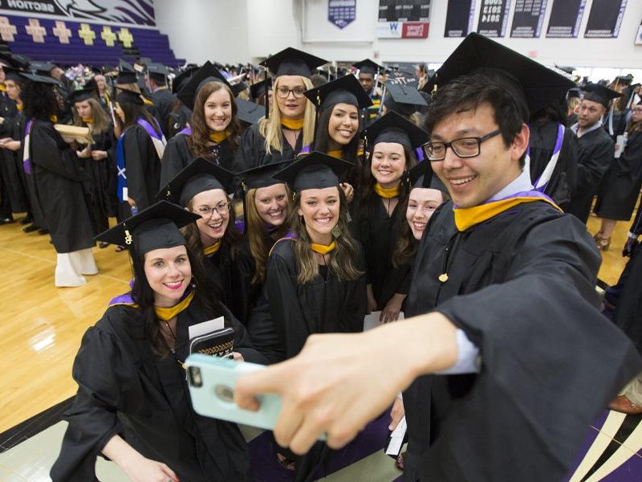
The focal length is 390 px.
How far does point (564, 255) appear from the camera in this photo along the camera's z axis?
2.58 feet

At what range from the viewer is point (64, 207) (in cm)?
425

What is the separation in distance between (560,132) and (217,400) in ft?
11.9

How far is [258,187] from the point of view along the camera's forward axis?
2.70 metres

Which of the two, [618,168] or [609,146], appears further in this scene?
[618,168]

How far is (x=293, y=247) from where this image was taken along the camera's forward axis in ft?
7.45

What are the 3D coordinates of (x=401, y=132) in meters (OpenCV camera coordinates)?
(0.57, -0.77, 2.75)

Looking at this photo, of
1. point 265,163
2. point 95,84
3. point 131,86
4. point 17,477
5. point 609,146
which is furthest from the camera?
point 95,84

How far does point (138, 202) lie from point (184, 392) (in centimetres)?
282

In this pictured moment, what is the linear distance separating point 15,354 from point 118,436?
2.50 metres

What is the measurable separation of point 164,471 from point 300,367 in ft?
4.70

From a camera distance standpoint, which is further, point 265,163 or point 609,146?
point 609,146

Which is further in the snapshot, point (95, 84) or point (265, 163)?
point (95, 84)

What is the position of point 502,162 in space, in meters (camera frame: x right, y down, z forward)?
(0.49, -0.21, 1.03)

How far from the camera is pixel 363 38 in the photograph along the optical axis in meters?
14.7

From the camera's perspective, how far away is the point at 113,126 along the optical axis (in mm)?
5127

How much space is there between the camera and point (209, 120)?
3.36m

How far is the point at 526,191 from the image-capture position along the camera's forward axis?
42.5 inches

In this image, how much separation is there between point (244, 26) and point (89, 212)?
16002 millimetres

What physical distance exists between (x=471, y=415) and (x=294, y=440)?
1.09 feet

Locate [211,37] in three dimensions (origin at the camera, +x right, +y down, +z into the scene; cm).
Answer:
(-529, -982, 1852)

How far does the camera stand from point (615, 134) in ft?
23.6

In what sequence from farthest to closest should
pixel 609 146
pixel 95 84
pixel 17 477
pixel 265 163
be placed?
1. pixel 95 84
2. pixel 609 146
3. pixel 265 163
4. pixel 17 477
